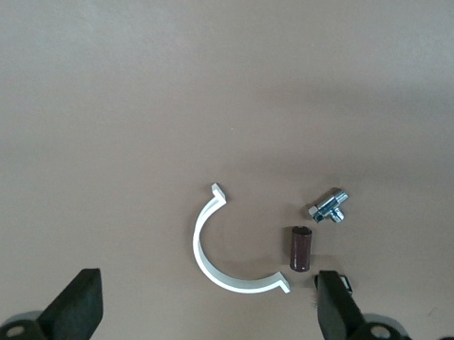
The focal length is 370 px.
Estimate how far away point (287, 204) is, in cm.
54.5
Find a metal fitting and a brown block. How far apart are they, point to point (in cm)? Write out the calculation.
Metal fitting: at (331, 207), depth ≈ 52.7 cm
Brown block: at (300, 249), depth ≈ 53.8 cm
Gap across the image ≈ 7.5 cm
Depth gap = 53.8 - 52.7 = 1.1 cm
Total distance = √(gap across the image² + depth gap²) = √(7.5² + 1.1²) = 7.6 cm
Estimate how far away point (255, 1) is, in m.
0.475
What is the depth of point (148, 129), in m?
0.516
